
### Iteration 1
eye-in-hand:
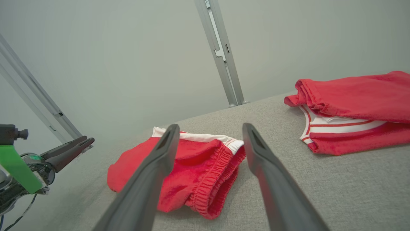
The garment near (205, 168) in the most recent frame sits 217 mm from the camera.

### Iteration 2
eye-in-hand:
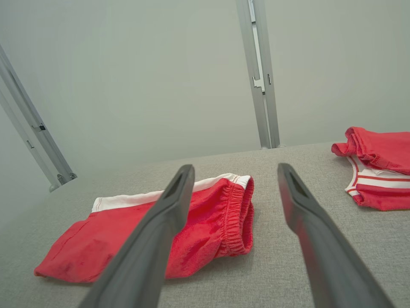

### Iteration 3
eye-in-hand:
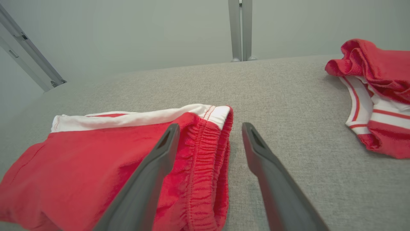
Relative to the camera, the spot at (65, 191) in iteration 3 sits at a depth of 139 mm.
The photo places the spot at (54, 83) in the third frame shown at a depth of 832 mm.
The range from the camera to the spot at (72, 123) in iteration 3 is 236 mm.
